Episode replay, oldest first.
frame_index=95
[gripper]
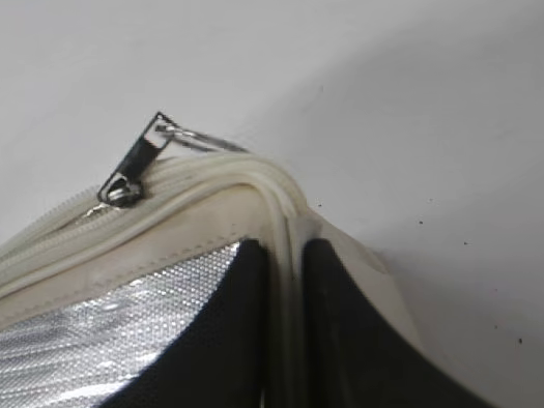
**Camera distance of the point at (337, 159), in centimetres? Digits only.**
21.8

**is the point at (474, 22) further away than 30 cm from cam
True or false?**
false

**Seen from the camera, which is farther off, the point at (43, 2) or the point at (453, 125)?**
point at (43, 2)

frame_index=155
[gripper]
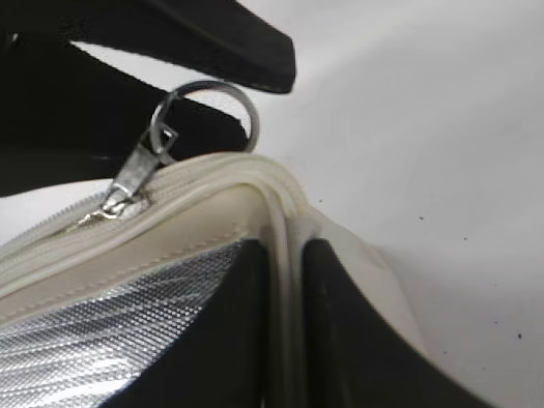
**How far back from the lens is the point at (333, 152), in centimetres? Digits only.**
21.9

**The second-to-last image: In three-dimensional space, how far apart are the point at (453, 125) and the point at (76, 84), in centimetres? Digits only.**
22.7

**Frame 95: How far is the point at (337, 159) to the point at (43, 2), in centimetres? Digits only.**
25.5

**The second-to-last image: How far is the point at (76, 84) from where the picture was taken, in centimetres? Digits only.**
31.3

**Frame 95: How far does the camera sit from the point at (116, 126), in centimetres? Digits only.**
28.9

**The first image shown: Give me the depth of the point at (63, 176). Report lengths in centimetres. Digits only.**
30.4

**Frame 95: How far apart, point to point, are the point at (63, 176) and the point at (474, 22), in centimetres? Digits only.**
23.5

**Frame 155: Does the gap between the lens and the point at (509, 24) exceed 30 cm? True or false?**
false

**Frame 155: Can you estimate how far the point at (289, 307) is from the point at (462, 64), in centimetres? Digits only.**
14.6

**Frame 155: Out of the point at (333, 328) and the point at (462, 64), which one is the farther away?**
point at (462, 64)

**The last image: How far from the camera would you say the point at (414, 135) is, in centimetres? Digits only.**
20.3

